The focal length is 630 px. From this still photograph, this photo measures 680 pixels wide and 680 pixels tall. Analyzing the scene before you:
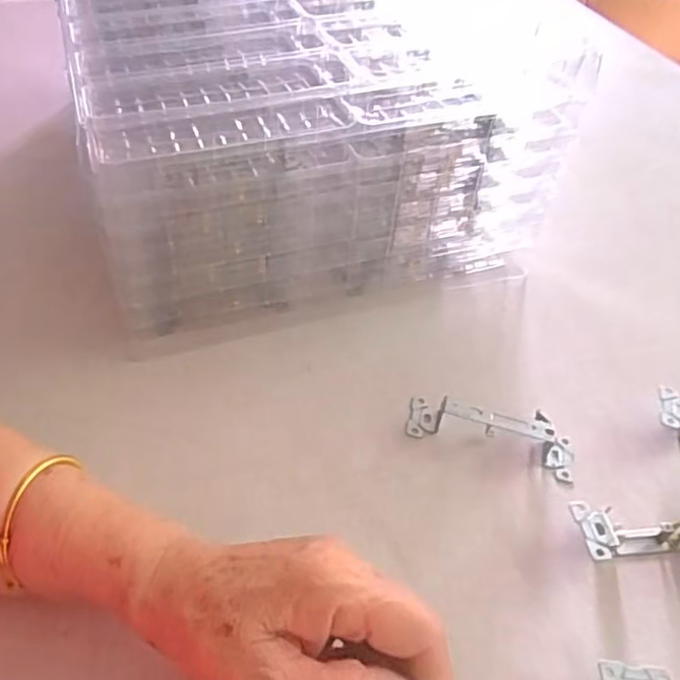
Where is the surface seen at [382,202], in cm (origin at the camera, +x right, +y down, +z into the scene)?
(2.9, -9.8, 43.8)

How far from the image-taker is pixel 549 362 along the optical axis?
50.1 cm

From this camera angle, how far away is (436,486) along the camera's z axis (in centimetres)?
41.5

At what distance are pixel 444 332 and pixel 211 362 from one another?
183mm

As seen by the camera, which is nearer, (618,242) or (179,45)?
(179,45)

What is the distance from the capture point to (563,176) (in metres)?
0.634

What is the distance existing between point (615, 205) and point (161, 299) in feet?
1.509

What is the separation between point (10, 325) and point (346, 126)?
0.298 m

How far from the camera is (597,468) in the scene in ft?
1.436

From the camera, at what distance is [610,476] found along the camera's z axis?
0.434 metres

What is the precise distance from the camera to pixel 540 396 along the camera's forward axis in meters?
0.475

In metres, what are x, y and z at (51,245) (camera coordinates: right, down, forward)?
(-0.263, -0.086, 0.538)

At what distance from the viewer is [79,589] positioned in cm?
29.4

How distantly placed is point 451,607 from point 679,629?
0.122m

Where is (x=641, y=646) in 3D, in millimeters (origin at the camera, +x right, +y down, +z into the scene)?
(156, 158, 366)

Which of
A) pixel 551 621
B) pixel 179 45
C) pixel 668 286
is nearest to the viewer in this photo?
pixel 551 621

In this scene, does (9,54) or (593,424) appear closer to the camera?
(593,424)

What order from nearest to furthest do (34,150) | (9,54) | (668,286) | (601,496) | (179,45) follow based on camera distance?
(601,496) < (179,45) < (668,286) < (34,150) < (9,54)

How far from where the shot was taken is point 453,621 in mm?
360

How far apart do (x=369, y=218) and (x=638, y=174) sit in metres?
0.386

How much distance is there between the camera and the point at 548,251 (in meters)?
0.578

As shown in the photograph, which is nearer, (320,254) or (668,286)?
(320,254)

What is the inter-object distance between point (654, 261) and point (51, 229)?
55.2 centimetres
